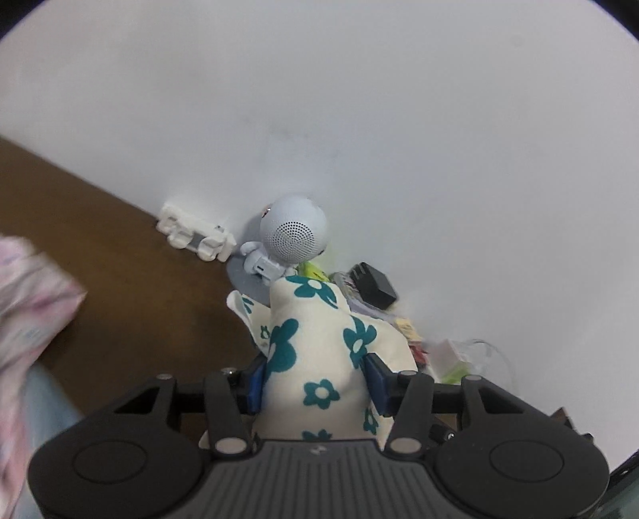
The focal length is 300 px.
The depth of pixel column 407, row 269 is 457 mm.
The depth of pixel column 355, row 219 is 393 mm.
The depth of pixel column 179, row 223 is 322 mm.
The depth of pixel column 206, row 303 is 292 mm.
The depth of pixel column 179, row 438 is 60 mm.
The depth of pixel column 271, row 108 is 290 mm.
